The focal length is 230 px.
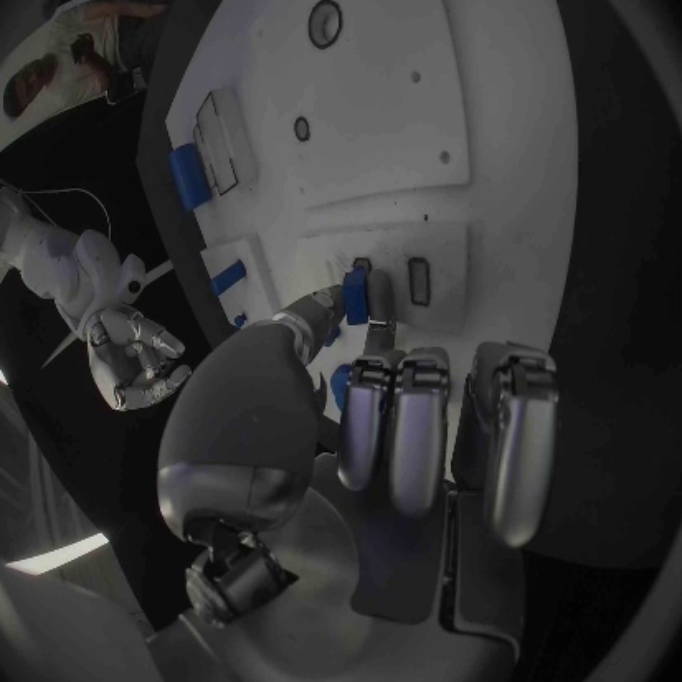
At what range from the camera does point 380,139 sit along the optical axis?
90 millimetres

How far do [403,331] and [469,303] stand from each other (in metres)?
0.052

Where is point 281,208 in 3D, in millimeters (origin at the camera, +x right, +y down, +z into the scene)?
(-48, -85, 166)

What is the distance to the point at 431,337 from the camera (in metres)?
0.143

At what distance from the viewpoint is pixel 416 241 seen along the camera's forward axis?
109 mm

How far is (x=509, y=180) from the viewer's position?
2.85 inches

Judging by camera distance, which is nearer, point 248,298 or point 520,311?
point 520,311

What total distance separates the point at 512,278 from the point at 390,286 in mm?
68

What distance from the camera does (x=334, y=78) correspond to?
0.083 meters

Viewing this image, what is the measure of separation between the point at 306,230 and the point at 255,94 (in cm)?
9.4

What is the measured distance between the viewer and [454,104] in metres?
0.064

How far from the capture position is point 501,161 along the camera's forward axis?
70 millimetres

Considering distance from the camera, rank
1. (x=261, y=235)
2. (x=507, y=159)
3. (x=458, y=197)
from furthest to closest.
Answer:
1. (x=261, y=235)
2. (x=458, y=197)
3. (x=507, y=159)

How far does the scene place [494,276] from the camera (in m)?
0.098

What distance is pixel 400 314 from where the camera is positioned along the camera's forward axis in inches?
5.53

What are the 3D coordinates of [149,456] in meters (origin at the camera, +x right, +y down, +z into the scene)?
(-1.132, 0.572, 0.985)

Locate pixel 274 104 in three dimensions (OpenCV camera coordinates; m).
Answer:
(-0.041, -0.121, 0.109)

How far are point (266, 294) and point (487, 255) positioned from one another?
200 millimetres

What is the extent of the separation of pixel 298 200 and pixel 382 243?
65 mm

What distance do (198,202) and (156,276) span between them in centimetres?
138.2

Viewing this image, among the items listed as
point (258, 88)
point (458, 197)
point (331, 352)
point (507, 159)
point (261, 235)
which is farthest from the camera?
point (331, 352)

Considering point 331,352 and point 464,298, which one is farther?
point 331,352
